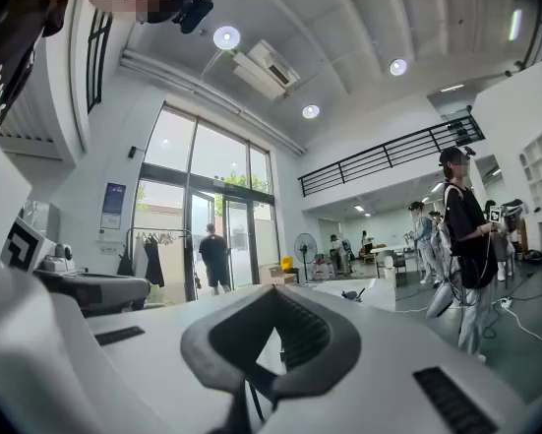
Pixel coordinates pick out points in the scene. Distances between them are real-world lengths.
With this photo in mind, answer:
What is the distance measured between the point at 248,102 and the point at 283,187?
3026 mm

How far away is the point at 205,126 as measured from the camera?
3.291 meters

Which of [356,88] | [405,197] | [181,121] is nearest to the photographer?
[181,121]

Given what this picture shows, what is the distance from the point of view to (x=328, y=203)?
4430mm

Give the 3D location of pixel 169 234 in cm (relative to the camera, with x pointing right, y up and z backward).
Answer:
(-157.7, -28.1, -206.2)

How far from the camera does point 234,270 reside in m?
3.091

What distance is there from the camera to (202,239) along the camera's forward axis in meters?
2.725

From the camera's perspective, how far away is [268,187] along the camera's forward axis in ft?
15.246

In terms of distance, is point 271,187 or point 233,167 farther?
point 271,187

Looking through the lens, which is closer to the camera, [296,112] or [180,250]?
[180,250]

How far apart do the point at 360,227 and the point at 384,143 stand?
4201 millimetres

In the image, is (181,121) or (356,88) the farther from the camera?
(356,88)

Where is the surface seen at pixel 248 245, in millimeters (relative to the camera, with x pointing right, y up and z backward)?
(-549, -690, -3530)

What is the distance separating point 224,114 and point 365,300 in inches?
177.96

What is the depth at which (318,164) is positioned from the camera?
4912 mm

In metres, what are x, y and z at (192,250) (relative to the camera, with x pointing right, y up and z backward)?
(-1.438, -0.614, -2.515)

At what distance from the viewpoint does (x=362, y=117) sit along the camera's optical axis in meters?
3.753

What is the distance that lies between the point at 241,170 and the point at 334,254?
166.07 inches

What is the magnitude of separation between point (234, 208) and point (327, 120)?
4.558 meters

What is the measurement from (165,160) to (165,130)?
775 millimetres

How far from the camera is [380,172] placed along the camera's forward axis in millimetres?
3361

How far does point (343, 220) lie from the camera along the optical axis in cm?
701.8

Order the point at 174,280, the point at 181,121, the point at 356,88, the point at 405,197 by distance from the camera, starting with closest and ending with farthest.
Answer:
the point at 174,280 < the point at 181,121 < the point at 356,88 < the point at 405,197
